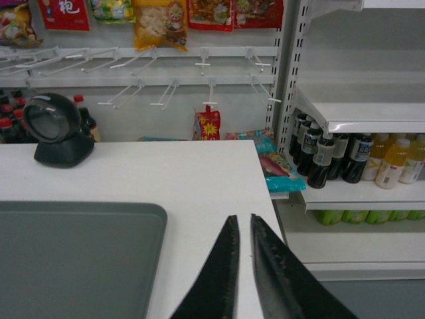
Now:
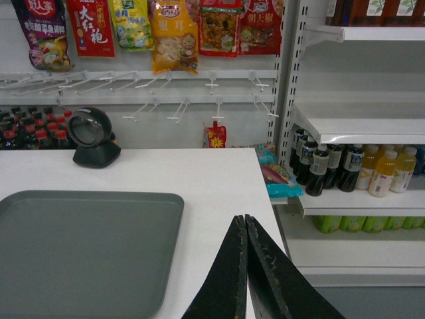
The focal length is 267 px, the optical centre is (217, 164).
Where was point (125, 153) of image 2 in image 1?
[100, 147]
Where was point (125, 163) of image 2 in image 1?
[99, 161]
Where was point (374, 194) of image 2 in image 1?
[381, 185]
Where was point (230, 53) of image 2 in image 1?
[224, 26]
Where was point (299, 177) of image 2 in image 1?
[300, 167]
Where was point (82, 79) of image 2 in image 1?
[52, 57]
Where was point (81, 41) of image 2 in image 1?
[47, 11]
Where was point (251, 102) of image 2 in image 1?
[248, 83]
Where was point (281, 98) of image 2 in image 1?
[281, 79]
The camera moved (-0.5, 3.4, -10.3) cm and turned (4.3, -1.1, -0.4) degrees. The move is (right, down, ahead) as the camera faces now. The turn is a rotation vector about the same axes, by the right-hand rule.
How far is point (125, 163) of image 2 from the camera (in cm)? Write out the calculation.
In image 1: (99, 161)
Lens distortion: small
With the camera's turn undone = (99, 161) rotated by (-4.3, 1.1, 0.4) degrees = (105, 180)
Parallax in x = 105 - 125 = -20 px
Pixels from centre = 105 - 217 = -112 px
Depth = (focal length · move right - pixels from centre · move ahead) / parallax = (267 · (-0.5) - (-112) · (-10.3)) / (-20) = (-133.5 - 1153.6) / (-20) = -1287.1 / (-20) = 64.4 cm
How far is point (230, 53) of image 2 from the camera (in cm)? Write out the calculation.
In image 1: (224, 26)
Lens distortion: small
With the camera's turn undone = (224, 26) rotated by (-4.3, 1.1, 0.4) degrees = (230, 50)
Parallax in y = 50 - 53 = -3 px, too small to triangulate
Estimated depth ≈ 97.0 cm
